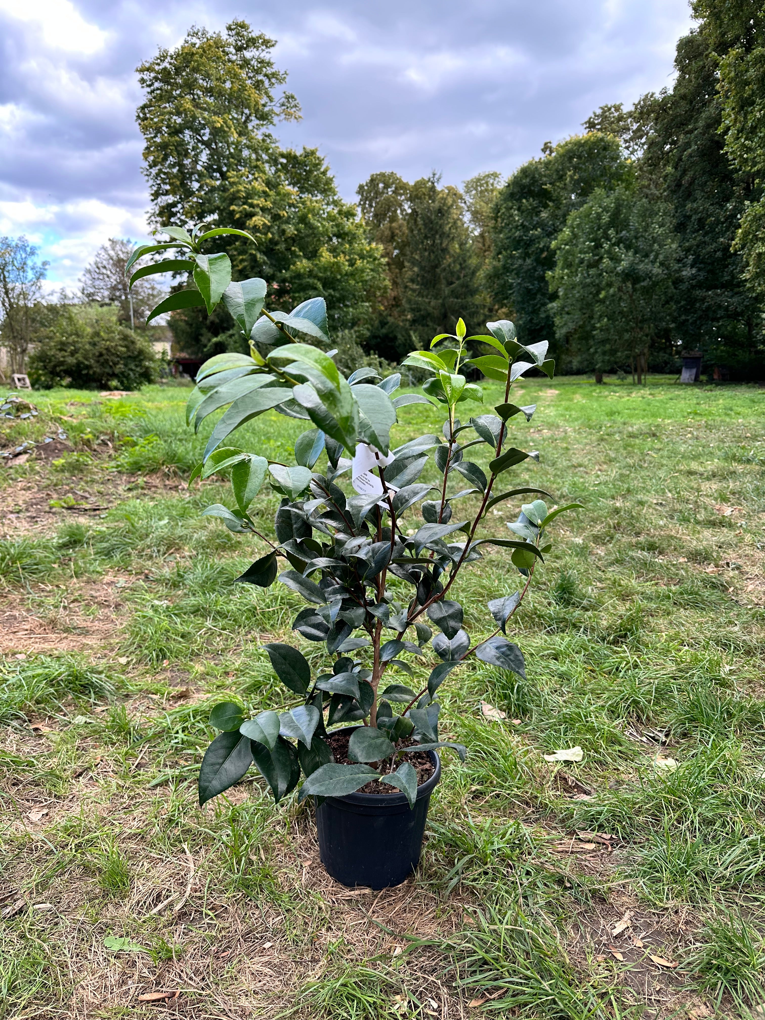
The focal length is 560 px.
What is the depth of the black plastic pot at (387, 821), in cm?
124.7
